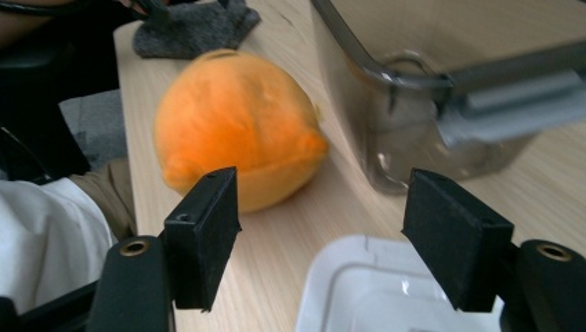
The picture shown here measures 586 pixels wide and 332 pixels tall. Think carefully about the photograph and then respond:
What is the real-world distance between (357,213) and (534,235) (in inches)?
4.93

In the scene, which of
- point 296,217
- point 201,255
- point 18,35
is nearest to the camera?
point 201,255

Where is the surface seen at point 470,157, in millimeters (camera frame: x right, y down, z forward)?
(130, -6, 219)

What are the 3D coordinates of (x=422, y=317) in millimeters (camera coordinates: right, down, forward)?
(83, 97, 191)

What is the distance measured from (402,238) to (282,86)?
0.15m

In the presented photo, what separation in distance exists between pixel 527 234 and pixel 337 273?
0.14 m

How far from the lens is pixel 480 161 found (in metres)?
0.23

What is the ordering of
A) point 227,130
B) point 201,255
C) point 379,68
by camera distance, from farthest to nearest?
1. point 227,130
2. point 379,68
3. point 201,255

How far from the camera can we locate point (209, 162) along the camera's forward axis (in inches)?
7.24

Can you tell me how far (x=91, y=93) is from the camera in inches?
50.93

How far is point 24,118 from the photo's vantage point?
0.45 meters

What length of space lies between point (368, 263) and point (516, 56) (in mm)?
147

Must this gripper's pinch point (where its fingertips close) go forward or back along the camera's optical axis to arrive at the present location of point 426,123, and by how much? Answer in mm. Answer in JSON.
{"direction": "forward", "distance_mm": 54}

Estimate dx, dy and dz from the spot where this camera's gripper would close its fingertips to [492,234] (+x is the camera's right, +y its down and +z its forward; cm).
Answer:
(3.6, 0.9, -4.6)

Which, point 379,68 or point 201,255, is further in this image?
point 379,68

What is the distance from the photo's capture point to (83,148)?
135.3cm

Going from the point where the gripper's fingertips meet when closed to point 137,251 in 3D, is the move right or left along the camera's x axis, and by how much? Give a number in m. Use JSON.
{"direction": "left", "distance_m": 0.043}

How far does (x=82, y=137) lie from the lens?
1.40 metres

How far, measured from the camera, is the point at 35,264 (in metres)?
0.27

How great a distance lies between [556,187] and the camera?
23.5 centimetres

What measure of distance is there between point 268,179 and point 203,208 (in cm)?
12.2

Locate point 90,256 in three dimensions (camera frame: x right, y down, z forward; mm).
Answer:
(-224, 100, 329)

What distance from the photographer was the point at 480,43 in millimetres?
366

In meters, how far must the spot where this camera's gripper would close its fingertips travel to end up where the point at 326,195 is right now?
0.15

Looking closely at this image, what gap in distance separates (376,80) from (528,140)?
14.2cm

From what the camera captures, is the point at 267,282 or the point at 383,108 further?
the point at 267,282

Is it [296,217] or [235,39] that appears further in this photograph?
[235,39]
